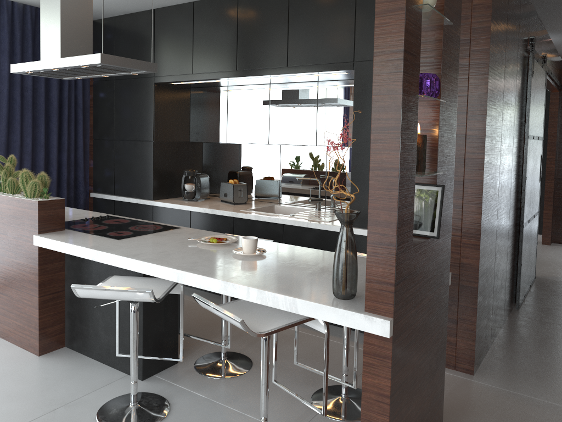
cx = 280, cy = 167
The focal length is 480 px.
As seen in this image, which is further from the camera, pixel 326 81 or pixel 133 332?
pixel 326 81

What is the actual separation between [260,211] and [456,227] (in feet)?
6.07

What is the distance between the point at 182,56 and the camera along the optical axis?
14.2 ft

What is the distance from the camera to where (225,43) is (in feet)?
13.2

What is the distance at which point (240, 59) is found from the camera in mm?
3951

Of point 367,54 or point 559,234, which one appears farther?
point 559,234

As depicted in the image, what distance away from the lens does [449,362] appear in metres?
2.96

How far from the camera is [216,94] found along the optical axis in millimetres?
4737

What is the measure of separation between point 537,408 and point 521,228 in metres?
1.77

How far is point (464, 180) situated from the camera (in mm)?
2873

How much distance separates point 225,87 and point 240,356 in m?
2.57

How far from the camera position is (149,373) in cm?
276

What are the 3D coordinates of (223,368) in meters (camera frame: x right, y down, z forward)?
(-0.34, 1.18, 2.85)

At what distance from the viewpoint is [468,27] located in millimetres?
2827

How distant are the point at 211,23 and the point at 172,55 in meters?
0.52

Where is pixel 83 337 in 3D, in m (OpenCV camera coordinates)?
(-1.23, 1.05, 3.02)

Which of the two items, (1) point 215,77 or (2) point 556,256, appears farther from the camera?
(2) point 556,256

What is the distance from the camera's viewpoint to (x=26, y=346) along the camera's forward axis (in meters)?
3.06

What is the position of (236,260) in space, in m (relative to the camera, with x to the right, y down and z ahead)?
(-0.22, 0.47, 2.43)

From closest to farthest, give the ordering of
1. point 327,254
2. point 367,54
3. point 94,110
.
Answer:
point 327,254
point 367,54
point 94,110

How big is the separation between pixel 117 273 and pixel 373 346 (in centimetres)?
167

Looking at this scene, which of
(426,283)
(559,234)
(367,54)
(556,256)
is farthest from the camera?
(559,234)

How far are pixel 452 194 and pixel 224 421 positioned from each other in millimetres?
1543
